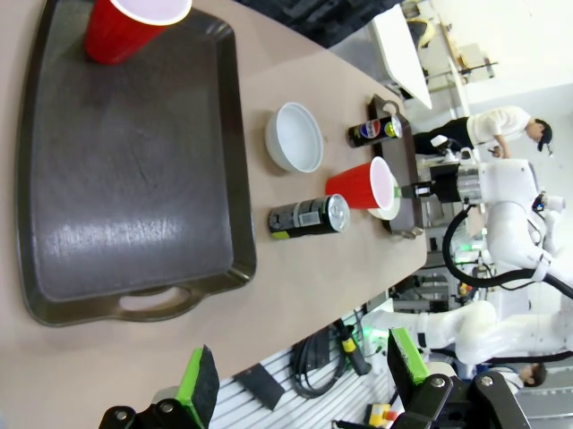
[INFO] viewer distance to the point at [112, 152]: 31.4 centimeters
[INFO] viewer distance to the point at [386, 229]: 84.7 centimeters
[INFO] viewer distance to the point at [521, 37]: 320.8 centimeters
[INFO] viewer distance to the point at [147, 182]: 34.8 centimeters
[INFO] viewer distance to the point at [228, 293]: 43.0 centimeters
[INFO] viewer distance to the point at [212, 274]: 40.9 centimeters
